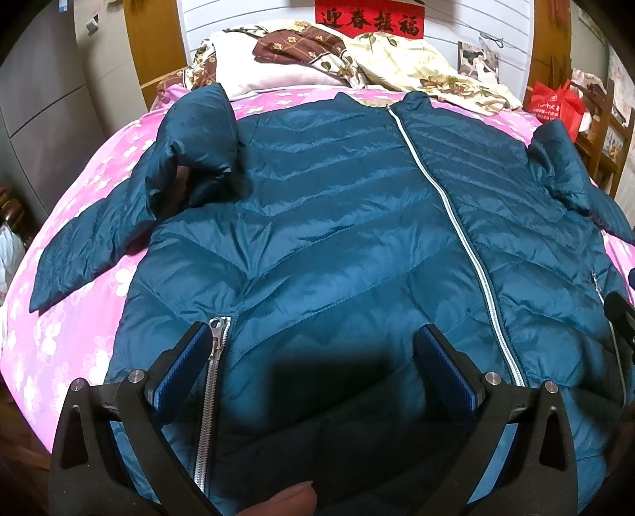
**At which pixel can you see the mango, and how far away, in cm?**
The camera can't see the mango from here.

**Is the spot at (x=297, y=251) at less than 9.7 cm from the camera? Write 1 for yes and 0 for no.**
0

